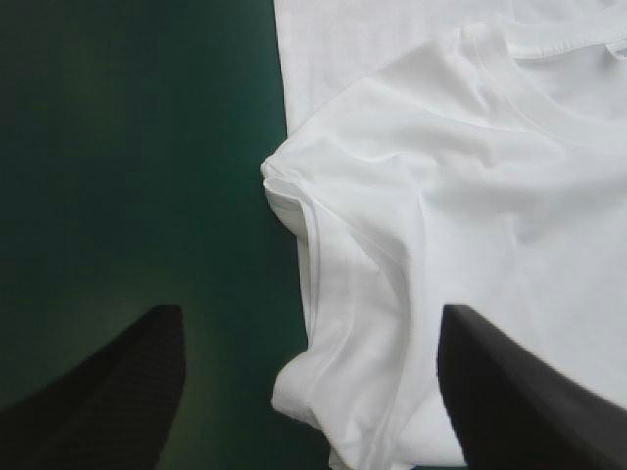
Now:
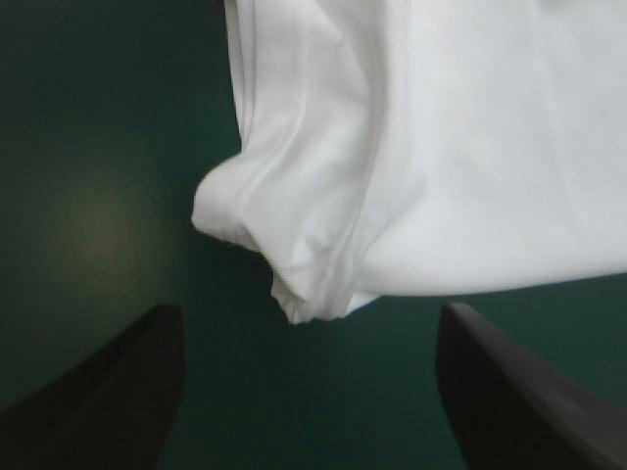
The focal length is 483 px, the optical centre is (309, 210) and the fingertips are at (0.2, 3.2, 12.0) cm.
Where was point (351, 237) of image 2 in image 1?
[388, 421]
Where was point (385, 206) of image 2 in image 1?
[413, 396]
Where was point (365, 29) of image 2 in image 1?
[395, 264]
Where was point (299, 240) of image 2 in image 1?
[350, 422]
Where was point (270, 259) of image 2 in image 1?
[329, 437]
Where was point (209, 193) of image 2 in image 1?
[285, 382]
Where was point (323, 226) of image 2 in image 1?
[368, 411]
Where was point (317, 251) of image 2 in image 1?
[364, 431]
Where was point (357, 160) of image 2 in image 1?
[391, 357]
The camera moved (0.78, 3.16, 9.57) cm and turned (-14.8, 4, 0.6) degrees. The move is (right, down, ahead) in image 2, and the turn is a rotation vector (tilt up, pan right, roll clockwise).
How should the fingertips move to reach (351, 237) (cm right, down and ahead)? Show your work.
Match in image 1: (388, 421)
Lens distortion: small
Corrected for the turn = (388, 421) rotated by (14.8, -4, -0.6) degrees = (351, 283)
Disparity in y = 283 - 237 = 46 px
Pixels from centre = 283 - 210 = 73 px
Depth = (focal length · move down - pixels from centre · move ahead) / disparity = (483 · 3.16 - 73 · 9.57) / 46 = (1526.28 - 698.61) / 46 = 827.67 / 46 = 18.0 cm
Right of the camera = (x - centre x) · depth / focal length = (351 - 309) · 18.0 / 483 = 1.6 cm
Down from the camera = (y - centre y) · depth / focal length = (237 - 210) · 18.0 / 483 = 1.0 cm
From the fingertips = (right, down, depth) - fingertips = (1.6, 1.0, 18.0) - (0.2, 3.2, 12.0) = (1.4, -2.2, 6.0) cm
Between the fingers? no
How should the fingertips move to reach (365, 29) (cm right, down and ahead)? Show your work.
Match in image 1: (395, 264)
Lens distortion: small
Corrected for the turn = (395, 264) rotated by (14.8, -4, -0.6) degrees = (361, 138)
Disparity in y = 138 - 29 = 109 px
Pixels from centre = 138 - 210 = -72 px
Depth = (focal length · move down - pixels from centre · move ahead) / disparity = (483 · 3.16 - (-72) · 9.57) / 109 = (1526.28 - (-689.04)) / 109 = 2215.32 / 109 = 20.3 cm
Right of the camera = (x - centre x) · depth / focal length = (365 - 309) · 20.3 / 483 = 2.4 cm
Down from the camera = (y - centre y) · depth / focal length = (29 - 210) · 20.3 / 483 = -7.6 cm
From the fingertips = (right, down, depth) - fingertips = (2.4, -7.6, 20.3) - (0.2, 3.2, 12.0) = (2.2, -10.8, 8.3) cm
Between the fingers? no
